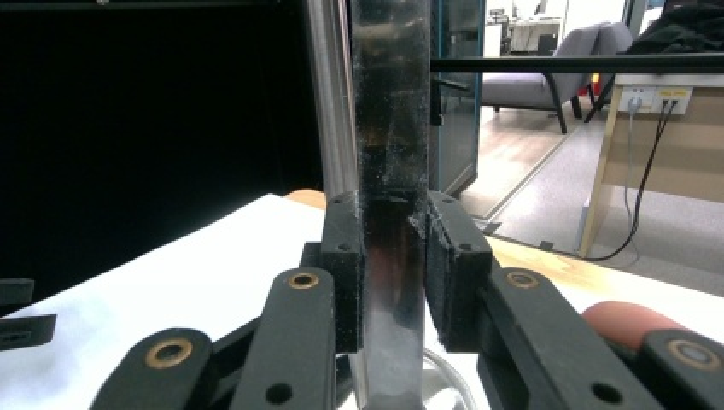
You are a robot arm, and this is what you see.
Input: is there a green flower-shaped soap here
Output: No.
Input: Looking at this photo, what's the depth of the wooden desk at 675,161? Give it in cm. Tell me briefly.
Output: Roughly 117.9 cm from the viewpoint.
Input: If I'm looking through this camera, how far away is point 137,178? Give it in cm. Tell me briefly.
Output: It's roughly 105.1 cm from the lens.
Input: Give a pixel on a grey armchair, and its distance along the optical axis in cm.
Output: 564,87, 311.8 cm
